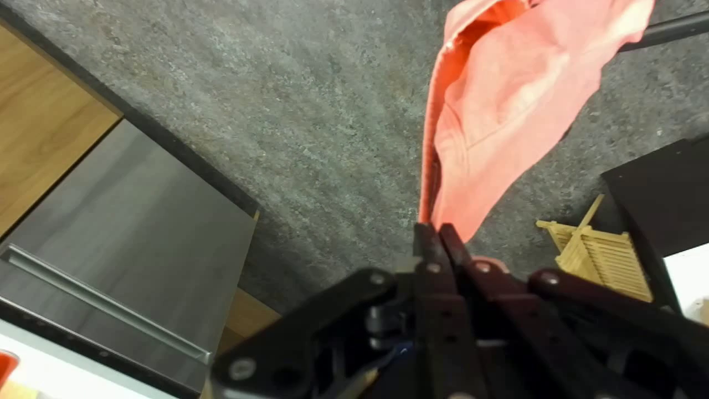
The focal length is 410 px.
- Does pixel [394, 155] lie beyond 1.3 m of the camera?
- yes
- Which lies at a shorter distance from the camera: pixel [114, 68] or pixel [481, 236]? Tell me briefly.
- Weighing pixel [114, 68] against pixel [481, 236] for camera distance, the nearer is pixel [114, 68].
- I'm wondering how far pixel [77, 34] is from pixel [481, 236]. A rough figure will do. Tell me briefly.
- The distance separating pixel [481, 236] and pixel [77, 34] is roughly 1.7 m.
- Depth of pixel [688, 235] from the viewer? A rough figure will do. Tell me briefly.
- Pixel [688, 235] lies at roughly 1.3 m from the camera.
